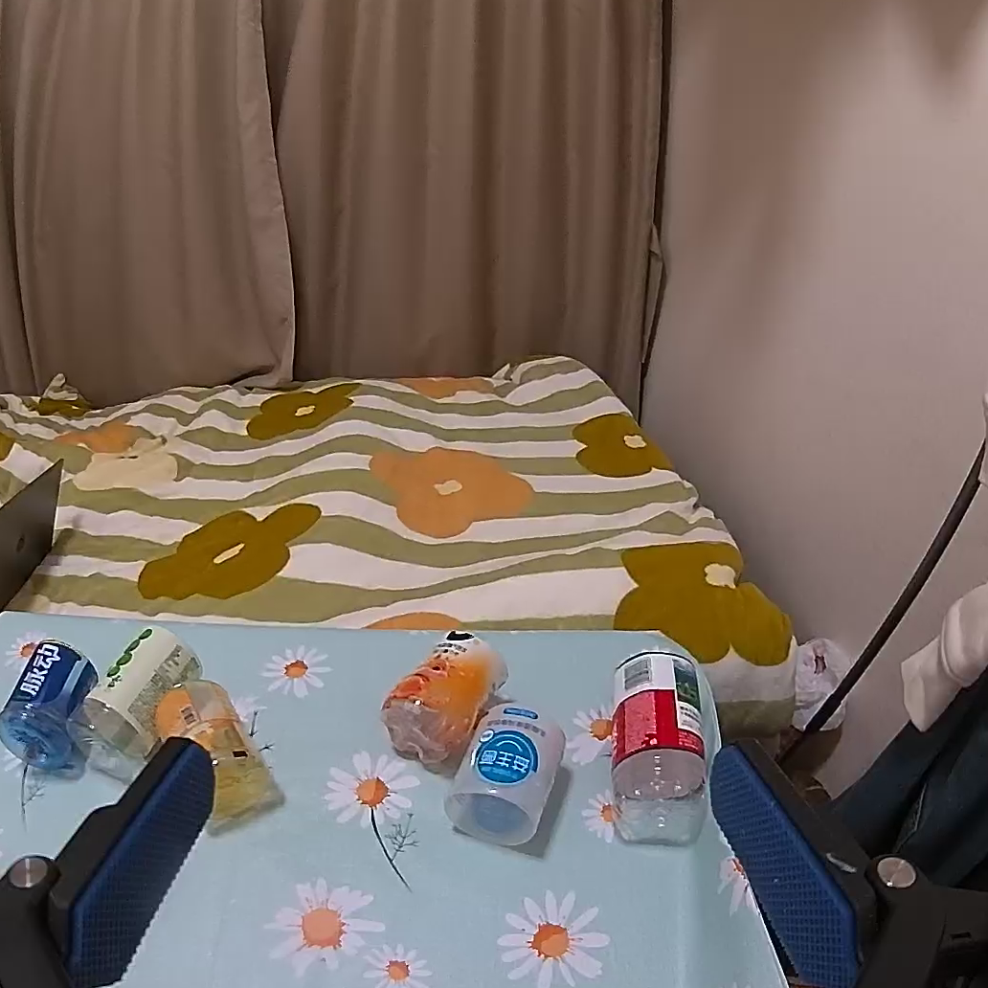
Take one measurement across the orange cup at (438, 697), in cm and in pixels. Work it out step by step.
Real size ≈ 9.8 cm
Edges: (407, 758), (471, 635)
Size in the image = √((471 − 407)² + (758 − 635)²) = 139 px
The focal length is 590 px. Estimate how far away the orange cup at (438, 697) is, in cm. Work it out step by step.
Distance from the camera = focal length × real size ÷ size in the image = 590 × 9.8 ÷ 139 = 41.6 cm
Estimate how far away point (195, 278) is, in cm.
129.5
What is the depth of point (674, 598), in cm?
66.0
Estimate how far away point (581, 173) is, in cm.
128.9
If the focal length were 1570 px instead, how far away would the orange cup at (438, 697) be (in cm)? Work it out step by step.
Distance from the camera = focal length × real size ÷ size in the image = 1570 × 9.8 ÷ 139 = 110.7 cm
